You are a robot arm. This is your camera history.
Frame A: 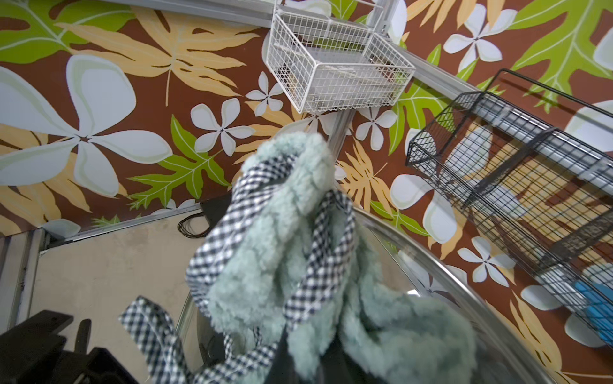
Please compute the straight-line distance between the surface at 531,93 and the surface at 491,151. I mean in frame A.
approximately 3.8 in
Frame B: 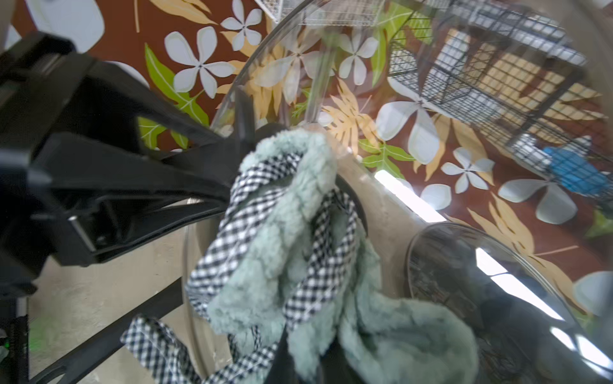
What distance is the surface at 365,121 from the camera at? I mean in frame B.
approximately 25.7 in
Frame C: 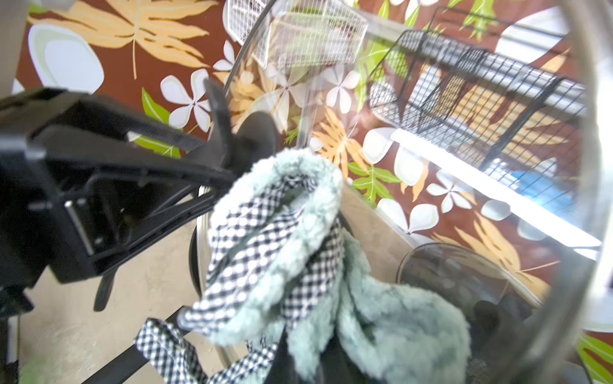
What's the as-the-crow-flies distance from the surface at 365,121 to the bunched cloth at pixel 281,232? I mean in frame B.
approximately 25.5 in
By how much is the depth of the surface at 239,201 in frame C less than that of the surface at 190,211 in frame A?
18.5 in
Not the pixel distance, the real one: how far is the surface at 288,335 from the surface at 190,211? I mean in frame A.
approximately 21.8 in
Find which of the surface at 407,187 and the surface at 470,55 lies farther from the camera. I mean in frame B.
the surface at 407,187
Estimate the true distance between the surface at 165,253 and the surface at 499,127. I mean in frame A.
approximately 26.5 in
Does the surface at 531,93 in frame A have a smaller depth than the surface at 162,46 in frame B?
yes
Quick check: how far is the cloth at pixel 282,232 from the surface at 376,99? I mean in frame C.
approximately 23.5 in
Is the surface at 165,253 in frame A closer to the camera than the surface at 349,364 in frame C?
no
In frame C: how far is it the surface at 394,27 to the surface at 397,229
approximately 18.5 in
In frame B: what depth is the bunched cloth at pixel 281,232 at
approximately 2.7 in
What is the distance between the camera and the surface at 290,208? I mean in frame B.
approximately 2.8 in
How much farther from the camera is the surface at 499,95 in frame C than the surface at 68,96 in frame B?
11.7 in
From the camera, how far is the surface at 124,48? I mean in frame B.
approximately 15.2 in
